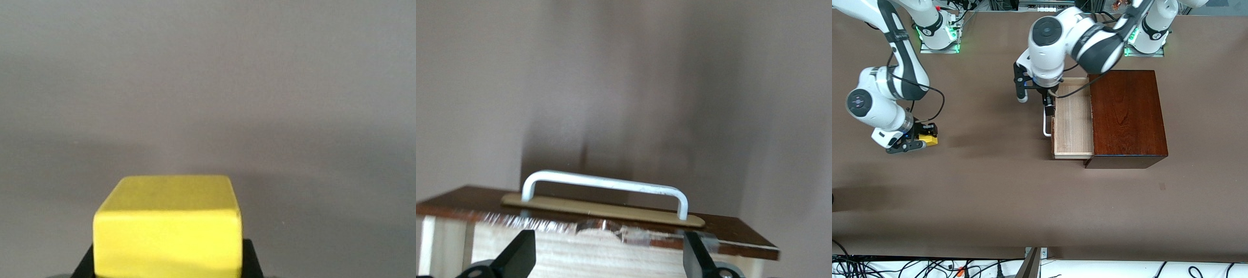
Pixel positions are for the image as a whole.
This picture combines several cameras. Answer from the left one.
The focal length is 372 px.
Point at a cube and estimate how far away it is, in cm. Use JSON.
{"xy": [166, 271], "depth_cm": 12.5}
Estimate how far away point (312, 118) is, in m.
0.25
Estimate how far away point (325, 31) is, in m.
0.24
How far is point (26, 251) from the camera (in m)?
0.28
